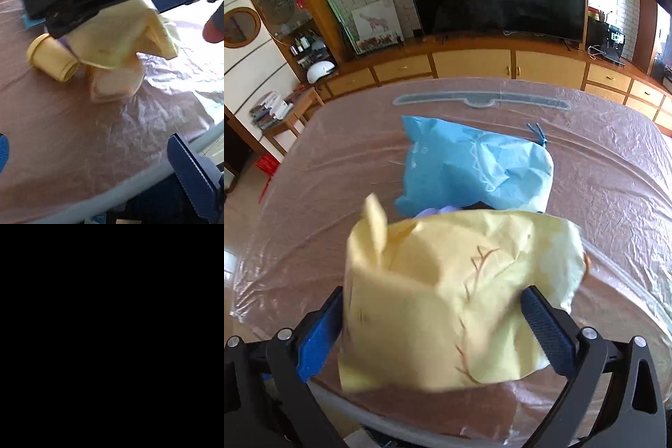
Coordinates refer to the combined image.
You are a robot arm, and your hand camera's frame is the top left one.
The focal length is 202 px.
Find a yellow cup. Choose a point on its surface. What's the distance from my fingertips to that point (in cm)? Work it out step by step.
Where the fingertips would meet: at (85, 136), depth ≈ 13.1 cm
Yellow cup: at (53, 59), depth ≈ 17.4 cm
Ahead = object depth - fingertip depth = 17.4 - 13.1 = 4.3 cm
Right of the fingertips ≈ -2.9 cm
Down from the fingertips ≈ -5.6 cm
Straight-line distance = √(ahead² + right² + down²) = √(4.3² + (-2.9)² + (-5.6)²) = 7.6 cm
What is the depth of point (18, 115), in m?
0.170
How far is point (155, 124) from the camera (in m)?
0.170
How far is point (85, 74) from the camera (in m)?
0.198
